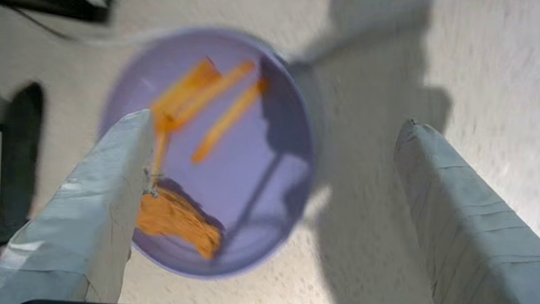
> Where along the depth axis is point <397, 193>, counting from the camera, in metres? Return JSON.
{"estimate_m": 0.291}
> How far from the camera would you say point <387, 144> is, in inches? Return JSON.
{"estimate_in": 11.5}
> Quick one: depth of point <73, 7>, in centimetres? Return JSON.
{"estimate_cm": 35.4}
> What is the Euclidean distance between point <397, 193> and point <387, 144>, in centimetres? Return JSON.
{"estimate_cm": 3.7}
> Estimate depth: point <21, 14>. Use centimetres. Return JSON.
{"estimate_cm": 38.7}
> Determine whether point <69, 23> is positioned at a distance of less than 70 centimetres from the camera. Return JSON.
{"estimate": true}
